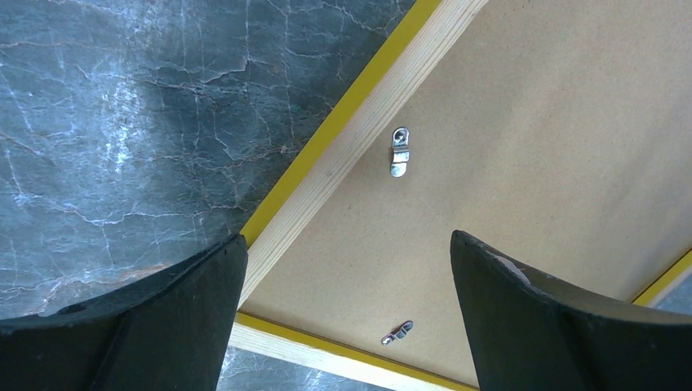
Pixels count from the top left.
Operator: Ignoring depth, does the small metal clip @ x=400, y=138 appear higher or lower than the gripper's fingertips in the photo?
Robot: higher
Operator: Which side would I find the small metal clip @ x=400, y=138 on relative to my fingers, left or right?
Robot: right
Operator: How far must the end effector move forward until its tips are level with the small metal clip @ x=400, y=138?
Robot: about 1.7 in
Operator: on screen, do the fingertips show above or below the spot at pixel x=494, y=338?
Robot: above
